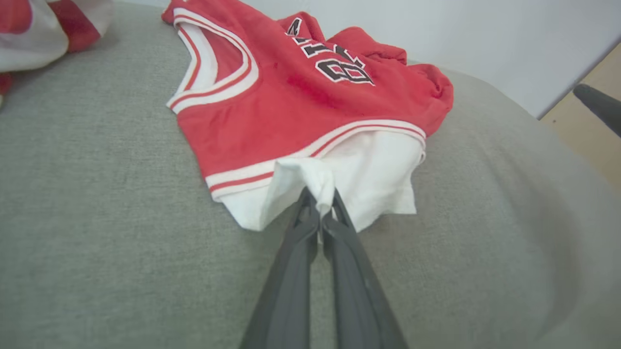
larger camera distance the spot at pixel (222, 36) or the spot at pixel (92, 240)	The spot at pixel (222, 36).
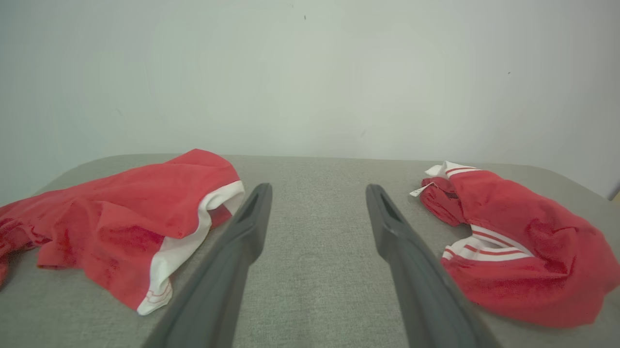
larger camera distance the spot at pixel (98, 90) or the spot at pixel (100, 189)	The spot at pixel (98, 90).
